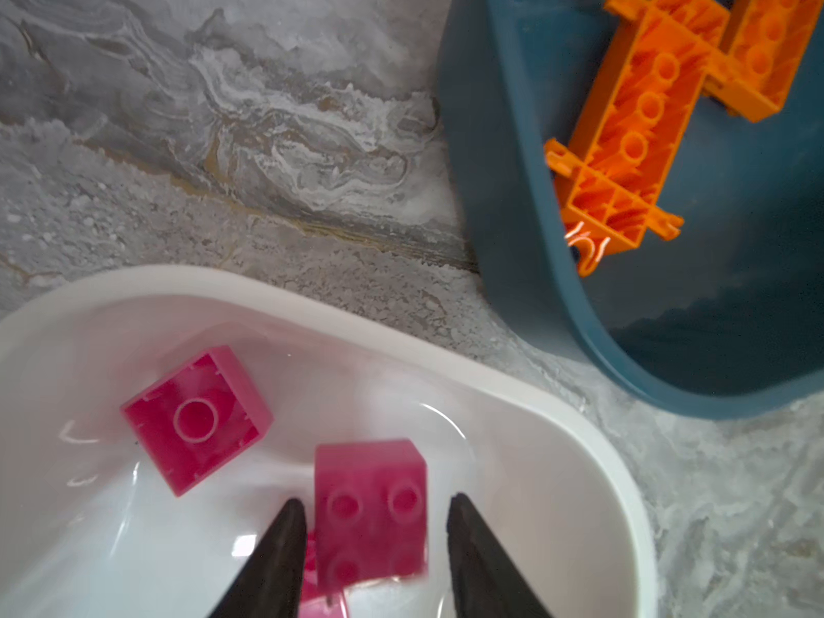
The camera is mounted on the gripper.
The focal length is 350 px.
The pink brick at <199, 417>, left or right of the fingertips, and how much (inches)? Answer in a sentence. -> Measured left/right from the fingertips, the pink brick at <199, 417> sits 2.2 inches to the left.
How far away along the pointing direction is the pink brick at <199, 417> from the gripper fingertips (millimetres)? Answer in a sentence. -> The fingertips would draw level with the pink brick at <199, 417> after a forward move of 25 millimetres.
